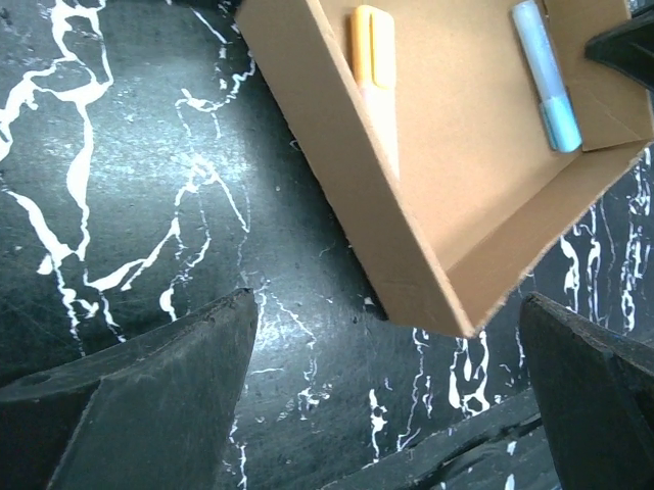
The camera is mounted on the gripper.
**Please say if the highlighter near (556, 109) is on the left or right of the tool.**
right

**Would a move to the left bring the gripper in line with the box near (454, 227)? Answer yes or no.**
no

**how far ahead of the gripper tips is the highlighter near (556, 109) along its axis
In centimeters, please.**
21.8

